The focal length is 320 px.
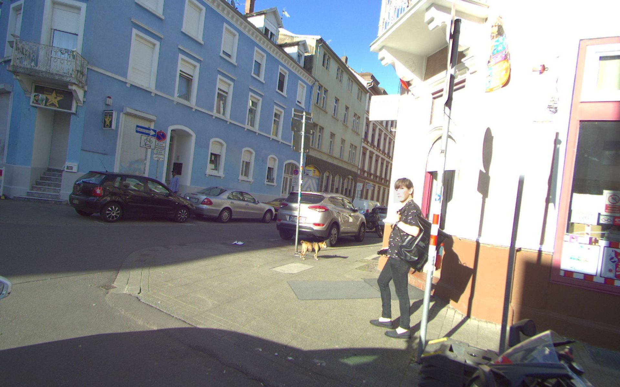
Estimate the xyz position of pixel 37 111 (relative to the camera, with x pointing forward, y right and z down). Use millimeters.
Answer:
(11789, -10119, -3243)

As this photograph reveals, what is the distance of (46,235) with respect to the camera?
6640 mm

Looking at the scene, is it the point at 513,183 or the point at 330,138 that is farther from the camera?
the point at 330,138

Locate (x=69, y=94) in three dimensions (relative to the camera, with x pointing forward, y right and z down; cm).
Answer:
(1187, -899, -386)

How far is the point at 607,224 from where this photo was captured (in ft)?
12.9

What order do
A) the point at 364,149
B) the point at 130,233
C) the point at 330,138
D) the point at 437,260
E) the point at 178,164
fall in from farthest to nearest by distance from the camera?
1. the point at 364,149
2. the point at 330,138
3. the point at 178,164
4. the point at 130,233
5. the point at 437,260

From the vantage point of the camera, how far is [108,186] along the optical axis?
9.21 m

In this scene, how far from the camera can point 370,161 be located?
42.3 meters

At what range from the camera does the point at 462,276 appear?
15.4ft

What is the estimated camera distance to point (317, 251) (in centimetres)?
740

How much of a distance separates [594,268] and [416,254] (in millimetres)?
2508

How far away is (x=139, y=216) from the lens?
1009 centimetres

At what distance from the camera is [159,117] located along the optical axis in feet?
48.8

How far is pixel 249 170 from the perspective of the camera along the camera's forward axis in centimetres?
2112

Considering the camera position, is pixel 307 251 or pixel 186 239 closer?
pixel 307 251

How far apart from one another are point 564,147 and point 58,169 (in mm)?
16255

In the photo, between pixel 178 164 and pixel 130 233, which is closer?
pixel 130 233

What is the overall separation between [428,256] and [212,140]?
654 inches

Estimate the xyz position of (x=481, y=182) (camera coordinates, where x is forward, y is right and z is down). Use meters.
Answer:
(4.57, 2.45, -0.27)

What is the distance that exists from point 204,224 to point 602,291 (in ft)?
37.2

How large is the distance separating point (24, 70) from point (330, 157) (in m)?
23.6

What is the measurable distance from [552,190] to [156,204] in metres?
10.4

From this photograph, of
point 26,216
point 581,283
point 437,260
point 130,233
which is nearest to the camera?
point 437,260
